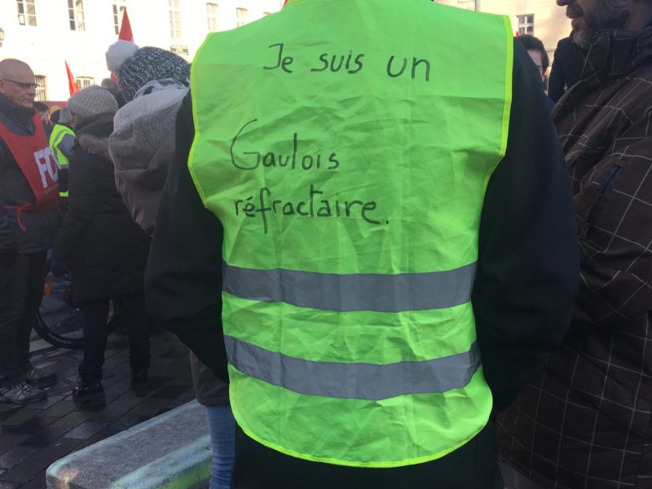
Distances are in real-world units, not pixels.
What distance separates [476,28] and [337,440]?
82 cm

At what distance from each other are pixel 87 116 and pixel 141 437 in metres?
2.39

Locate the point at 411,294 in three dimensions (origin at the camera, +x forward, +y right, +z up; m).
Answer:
(1.21, 0.16, -0.09)

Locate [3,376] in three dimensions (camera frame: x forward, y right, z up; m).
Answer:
(4.28, -2.14, -0.88)

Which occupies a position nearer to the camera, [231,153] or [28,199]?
[231,153]

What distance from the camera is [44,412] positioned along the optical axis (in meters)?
4.20

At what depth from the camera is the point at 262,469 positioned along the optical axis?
1.32 meters

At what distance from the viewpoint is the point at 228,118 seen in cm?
129

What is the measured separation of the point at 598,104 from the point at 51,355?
4888mm

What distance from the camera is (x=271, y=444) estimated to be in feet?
4.23

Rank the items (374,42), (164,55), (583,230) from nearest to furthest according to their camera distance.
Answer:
(374,42)
(583,230)
(164,55)

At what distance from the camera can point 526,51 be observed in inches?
50.0

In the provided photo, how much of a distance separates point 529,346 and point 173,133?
165cm

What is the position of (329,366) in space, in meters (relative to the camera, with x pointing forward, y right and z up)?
(1.24, 0.01, -0.23)

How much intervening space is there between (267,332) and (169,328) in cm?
34

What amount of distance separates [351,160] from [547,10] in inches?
1496

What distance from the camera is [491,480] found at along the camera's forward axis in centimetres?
135

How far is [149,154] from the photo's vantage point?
2.53m

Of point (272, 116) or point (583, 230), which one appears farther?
point (583, 230)

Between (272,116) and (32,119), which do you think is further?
(32,119)

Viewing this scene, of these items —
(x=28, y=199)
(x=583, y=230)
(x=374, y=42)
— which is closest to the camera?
(x=374, y=42)

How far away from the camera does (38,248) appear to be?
4.29 meters

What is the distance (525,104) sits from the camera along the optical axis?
118 centimetres
